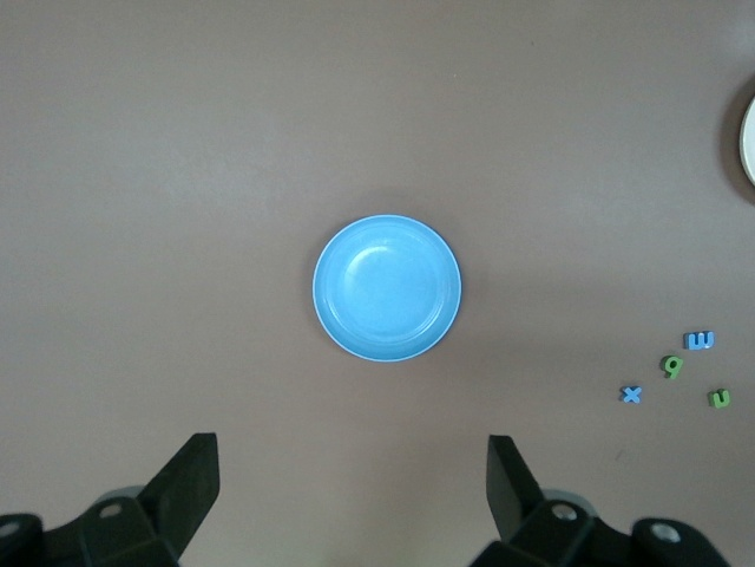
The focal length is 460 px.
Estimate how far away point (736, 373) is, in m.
0.674
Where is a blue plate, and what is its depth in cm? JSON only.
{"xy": [387, 287], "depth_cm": 63.5}
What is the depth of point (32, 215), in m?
0.612
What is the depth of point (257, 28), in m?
0.590
